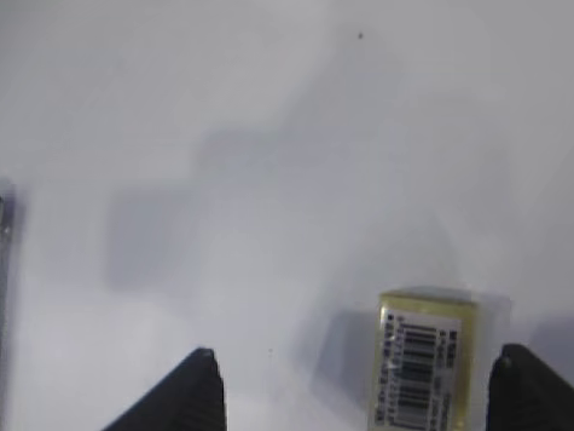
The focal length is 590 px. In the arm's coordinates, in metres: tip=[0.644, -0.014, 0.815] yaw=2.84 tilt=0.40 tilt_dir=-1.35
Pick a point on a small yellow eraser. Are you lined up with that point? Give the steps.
Small yellow eraser: pixel (421, 363)
Going straight down, the gripper lands at: (366, 338)
Gap right in the picture ~ 0.014 m
Gap up in the picture ~ -0.001 m
Picture right, in the arm's axes = (cos(yaw), sin(yaw)) = (cos(2.84), sin(2.84)) = (-0.955, 0.297)
Picture up, in the arm's axes = (-sin(yaw), cos(yaw)) = (-0.297, -0.955)
Move = gap right * picture right + gap up * picture up = 0.014 * (-0.955, 0.297) + (-0.001) * (-0.297, -0.955) = (-0.013, 0.005) m
Goal = tip + move = (0.644, -0.014) + (-0.013, 0.005) = (0.631, -0.009) m
Distance to move = sqrt((-0.013)**2 + 0.005**2) = 0.014 m
Lined up (within 0.02 m)? 0.014 < 0.02, so yes
